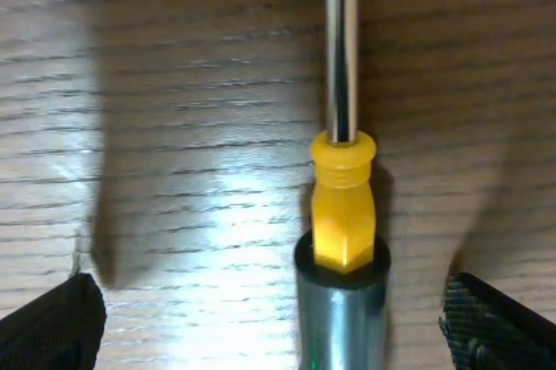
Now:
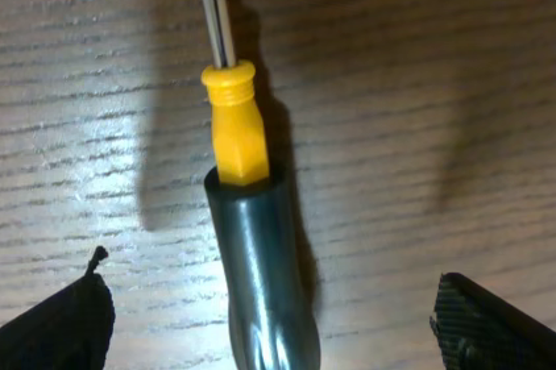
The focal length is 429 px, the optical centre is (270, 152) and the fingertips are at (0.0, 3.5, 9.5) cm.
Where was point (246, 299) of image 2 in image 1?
out of view
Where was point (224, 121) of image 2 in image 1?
[333, 205]
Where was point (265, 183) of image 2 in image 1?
[368, 271]
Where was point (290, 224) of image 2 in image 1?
[382, 308]
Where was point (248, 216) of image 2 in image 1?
[344, 307]
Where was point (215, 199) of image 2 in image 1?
[304, 278]
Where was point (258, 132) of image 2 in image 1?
[369, 217]
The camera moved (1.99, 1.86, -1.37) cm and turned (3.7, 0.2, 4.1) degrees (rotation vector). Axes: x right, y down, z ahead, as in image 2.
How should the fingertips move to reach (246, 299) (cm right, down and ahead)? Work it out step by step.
In image 1: out of view, so can't triangulate
Depth by eye: about 10.0 cm
Right of the camera = (x - centre x) * depth / focal length = (246 - 270) * 10.0 / 429 = -0.6 cm
Down from the camera = (y - centre y) * depth / focal length = (299 - 152) * 10.0 / 429 = 3.4 cm
From the fingertips = (right, down, depth) - fingertips = (-0.6, 3.4, 10.0) - (0.0, 3.5, 9.5) = (-0.6, -0.1, 0.5) cm
Between the fingers? yes
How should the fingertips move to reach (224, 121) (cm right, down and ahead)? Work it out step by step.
In image 1: (333, 205)
Lens distortion: small
Corrected for the turn = (333, 205) rotated by (-3.7, -0.2, -4.1) degrees = (337, 229)
Disparity in x = 337 - 224 = 113 px
Pixels from centre = 337 - 270 = 67 px
Depth = (focal length * move right - pixels from centre * move ahead) / disparity = (429 * 1.99 - 67 * (-1.37)) / 113 = (853.71 - (-91.79)) / 113 = 945.5 / 113 = 8.4 cm
Right of the camera = (x - centre x) * depth / focal length = (224 - 270) * 8.4 / 429 = -0.9 cm
Down from the camera = (y - centre y) * depth / focal length = (121 - 152) * 8.4 / 429 = -0.6 cm
From the fingertips = (right, down, depth) - fingertips = (-0.9, -0.6, 8.4) - (0.0, 3.5, 9.5) = (-0.9, -4.1, -1.1) cm
Between the fingers? no
